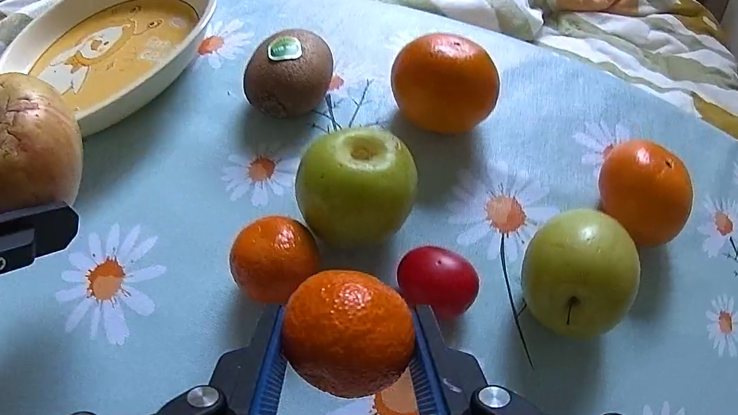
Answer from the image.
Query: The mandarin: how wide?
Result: approximately 34 millimeters
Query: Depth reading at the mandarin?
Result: approximately 96 millimeters
